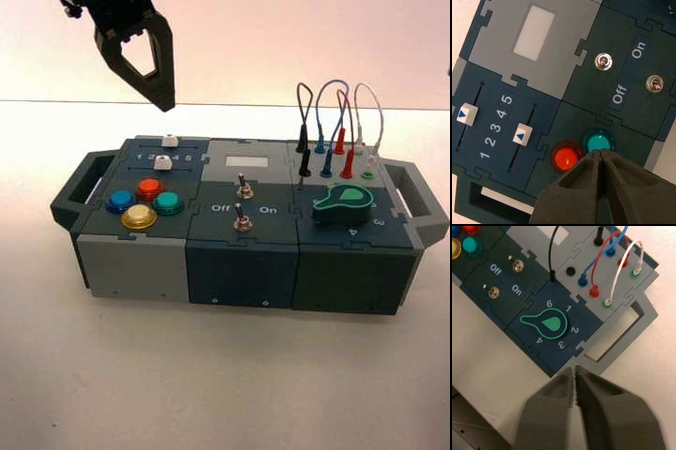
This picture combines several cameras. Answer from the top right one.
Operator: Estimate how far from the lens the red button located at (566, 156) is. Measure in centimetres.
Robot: ~23.7 centimetres
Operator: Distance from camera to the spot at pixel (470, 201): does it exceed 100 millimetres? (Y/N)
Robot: Y
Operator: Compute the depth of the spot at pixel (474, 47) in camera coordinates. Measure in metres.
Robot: ~0.248 metres
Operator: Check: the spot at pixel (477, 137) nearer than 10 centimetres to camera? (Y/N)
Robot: N
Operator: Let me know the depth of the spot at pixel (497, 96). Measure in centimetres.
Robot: ~24.8 centimetres
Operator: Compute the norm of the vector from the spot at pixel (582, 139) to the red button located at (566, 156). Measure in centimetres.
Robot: ~2.3 centimetres
